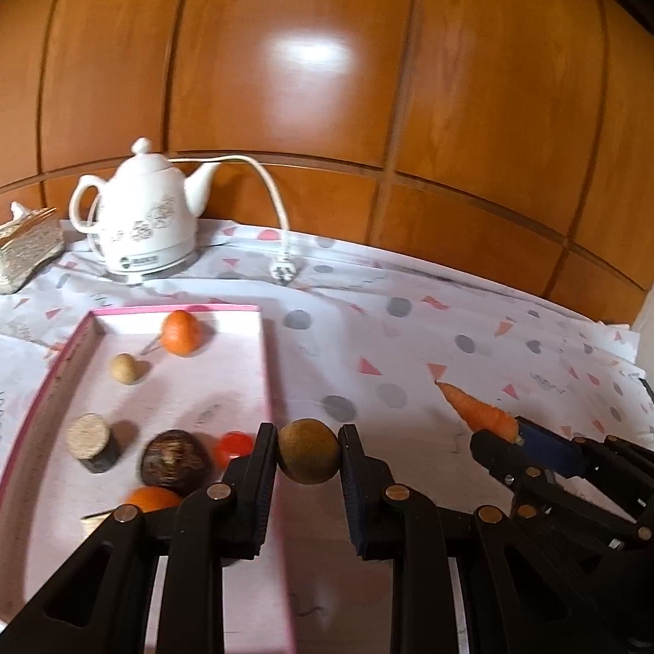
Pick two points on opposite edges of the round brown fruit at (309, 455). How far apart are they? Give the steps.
True size ≈ 2.5 cm
Opposite edges: (308, 418), (310, 485)
Size in pixels = √((310 − 308)² + (485 − 418)²) = 67 px
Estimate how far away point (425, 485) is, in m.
0.20
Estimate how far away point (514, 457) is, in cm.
11.2
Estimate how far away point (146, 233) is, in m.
0.34
